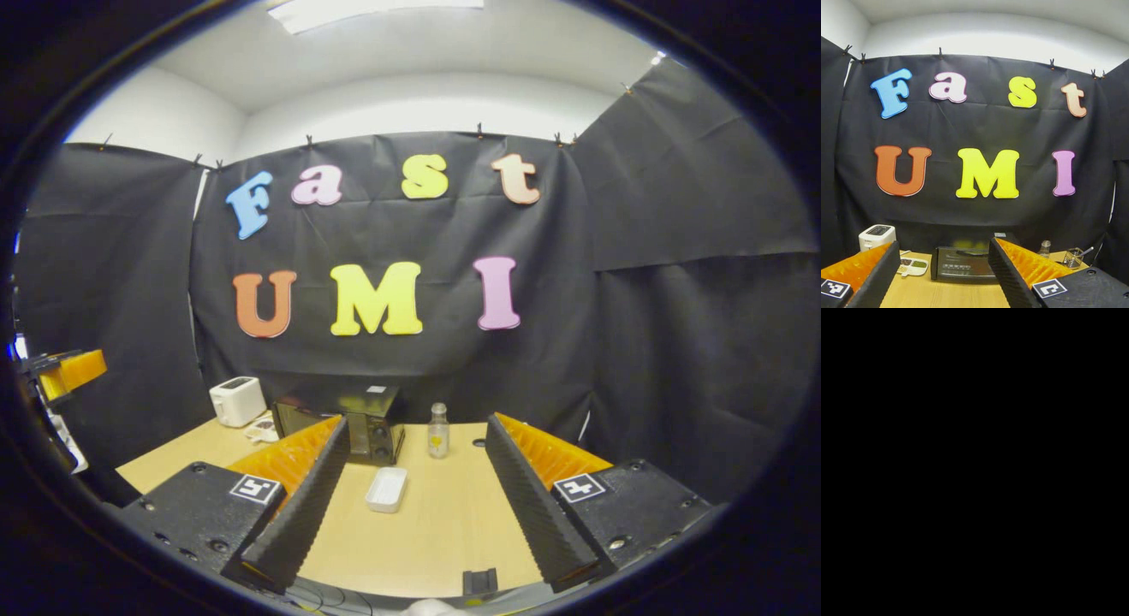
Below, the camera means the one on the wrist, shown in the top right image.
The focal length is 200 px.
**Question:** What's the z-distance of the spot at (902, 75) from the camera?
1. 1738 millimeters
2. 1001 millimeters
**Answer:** 2. 1001 millimeters

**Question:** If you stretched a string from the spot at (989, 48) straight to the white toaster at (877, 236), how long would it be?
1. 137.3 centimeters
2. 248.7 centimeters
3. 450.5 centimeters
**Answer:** 1. 137.3 centimeters

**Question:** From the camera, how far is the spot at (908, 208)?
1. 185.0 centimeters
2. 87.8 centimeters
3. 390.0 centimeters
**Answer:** 2. 87.8 centimeters

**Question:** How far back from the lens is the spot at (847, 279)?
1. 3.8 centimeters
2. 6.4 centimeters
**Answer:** 2. 6.4 centimeters

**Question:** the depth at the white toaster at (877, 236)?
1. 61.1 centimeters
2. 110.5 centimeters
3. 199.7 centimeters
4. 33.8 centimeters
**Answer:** 1. 61.1 centimeters

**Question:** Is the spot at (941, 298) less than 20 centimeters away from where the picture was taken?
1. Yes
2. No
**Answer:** 2. No

